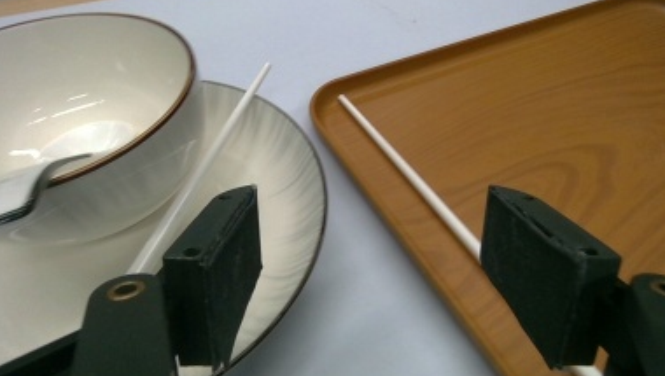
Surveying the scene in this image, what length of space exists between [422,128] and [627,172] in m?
0.119

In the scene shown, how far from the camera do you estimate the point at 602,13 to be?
342 mm

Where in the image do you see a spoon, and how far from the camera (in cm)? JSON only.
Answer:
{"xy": [13, 194], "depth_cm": 9.2}

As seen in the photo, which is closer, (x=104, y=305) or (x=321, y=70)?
(x=104, y=305)

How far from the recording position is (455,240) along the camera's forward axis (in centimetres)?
18.4

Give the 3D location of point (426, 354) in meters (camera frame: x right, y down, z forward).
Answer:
(0.038, 0.067, 0.153)

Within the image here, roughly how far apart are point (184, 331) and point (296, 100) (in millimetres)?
204

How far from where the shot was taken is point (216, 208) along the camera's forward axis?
3.43 inches

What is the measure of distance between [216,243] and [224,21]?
0.973ft

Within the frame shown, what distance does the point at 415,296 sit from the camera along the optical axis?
169 mm

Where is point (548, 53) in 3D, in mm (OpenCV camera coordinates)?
(170, -106, 298)

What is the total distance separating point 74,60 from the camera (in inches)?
7.18

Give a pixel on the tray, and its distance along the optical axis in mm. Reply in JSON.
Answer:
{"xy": [574, 112], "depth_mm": 250}

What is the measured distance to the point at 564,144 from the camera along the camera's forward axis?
0.230 m

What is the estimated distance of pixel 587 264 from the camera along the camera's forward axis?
6.6cm

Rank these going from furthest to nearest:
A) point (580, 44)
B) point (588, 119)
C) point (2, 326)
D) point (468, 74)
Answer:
point (580, 44)
point (468, 74)
point (588, 119)
point (2, 326)

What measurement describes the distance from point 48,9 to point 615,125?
1.488ft

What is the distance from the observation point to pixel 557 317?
0.237ft

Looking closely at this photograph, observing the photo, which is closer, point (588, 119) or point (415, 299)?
point (415, 299)
